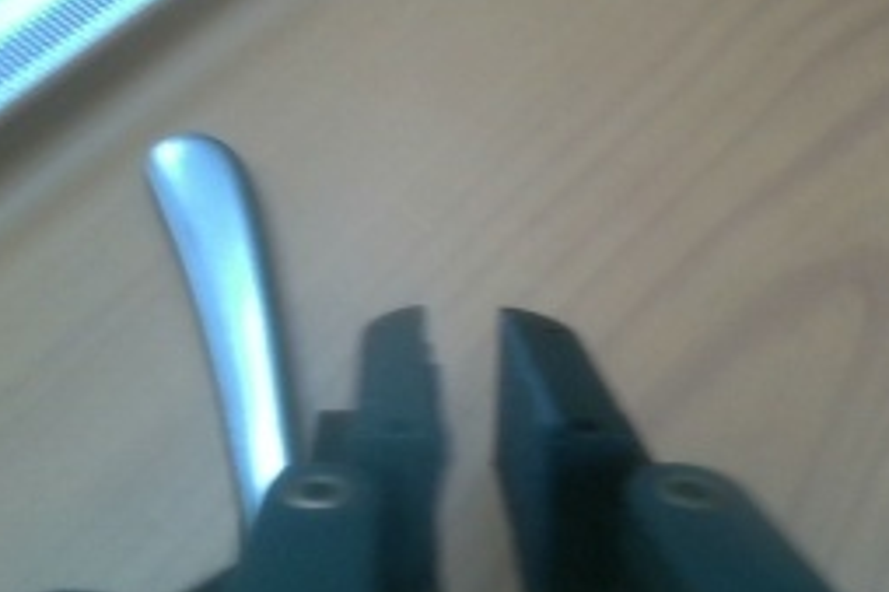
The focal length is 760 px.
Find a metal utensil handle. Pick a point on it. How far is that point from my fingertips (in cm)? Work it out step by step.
Where the fingertips would meet: at (453, 376), depth ≈ 11.4 cm
Metal utensil handle: at (215, 239), depth ≈ 14.1 cm
Forward = object depth - fingertip depth = 14.1 - 11.4 = 2.7 cm
Right of the fingertips ≈ -4.2 cm
Down from the fingertips ≈ -2.3 cm
Total distance = sqrt(forward^2 + right^2 + down^2) = sqrt(2.7^2 + (-4.2)^2 + (-2.3)^2) = 5.5 cm
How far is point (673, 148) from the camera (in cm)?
15.8
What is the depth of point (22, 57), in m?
0.16
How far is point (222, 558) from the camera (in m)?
0.12
